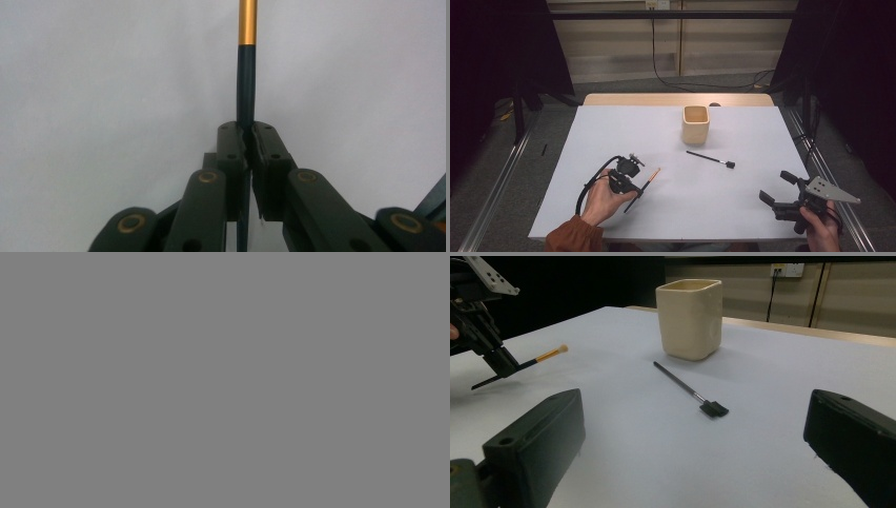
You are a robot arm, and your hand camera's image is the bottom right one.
Estimate the cup near 690,318's real width, not how big it looks in the image. Use a full sentence. Answer: The width across the cup near 690,318 works out to 99 mm.
how far the cup near 690,318 from the flat brush near 689,392
Reply in plain English. Answer: Straight-line distance, the cup near 690,318 to the flat brush near 689,392: 105 mm.
